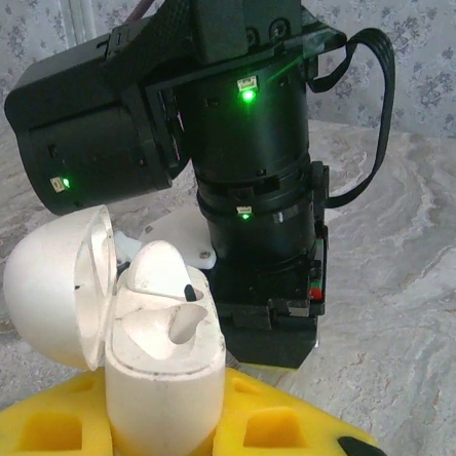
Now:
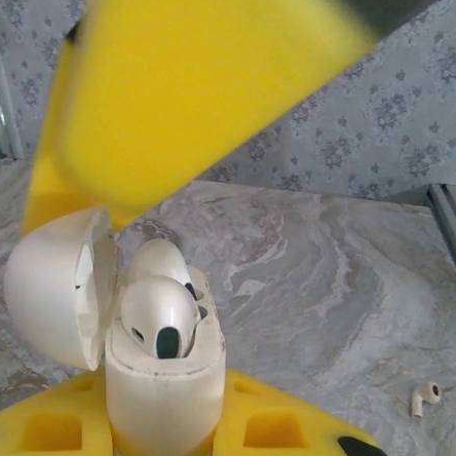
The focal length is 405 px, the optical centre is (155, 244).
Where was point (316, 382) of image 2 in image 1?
[385, 302]
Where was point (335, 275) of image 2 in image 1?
[417, 210]
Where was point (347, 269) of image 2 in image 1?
[431, 205]
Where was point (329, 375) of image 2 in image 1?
[399, 297]
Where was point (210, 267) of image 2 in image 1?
hidden
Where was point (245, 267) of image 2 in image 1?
hidden
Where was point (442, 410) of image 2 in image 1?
out of view
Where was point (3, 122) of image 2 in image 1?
hidden
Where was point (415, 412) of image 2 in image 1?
out of view
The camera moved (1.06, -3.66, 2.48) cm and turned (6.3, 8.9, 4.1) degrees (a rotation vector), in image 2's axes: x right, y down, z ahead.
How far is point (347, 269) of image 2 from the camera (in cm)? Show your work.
Match in image 1: (431, 205)
Lens distortion: small
With the camera's turn undone = (431, 205) rotated by (-6.3, -8.9, -4.1) degrees = (344, 235)
Parallax in y = 235 - 269 = -34 px
Pixels from centre = 235 - 244 = -9 px
Depth = (focal length * move down - pixels from centre * move ahead) / parallax = (405 * (-3.66) - (-9) * 2.48) / (-34) = (-1482.3 - (-22.32)) / (-34) = -1459.98 / (-34) = 42.9 cm
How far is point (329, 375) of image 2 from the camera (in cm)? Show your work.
Match in image 1: (399, 297)
Lens distortion: small
With the camera's turn undone = (399, 297) rotated by (-6.3, -8.9, -4.1) degrees = (328, 323)
Parallax in y = 323 - 375 = -52 px
Pixels from centre = 323 - 244 = 79 px
Depth = (focal length * move down - pixels from centre * move ahead) / parallax = (405 * (-3.66) - 79 * 2.48) / (-52) = (-1482.3 - 195.92) / (-52) = -1678.22 / (-52) = 32.3 cm
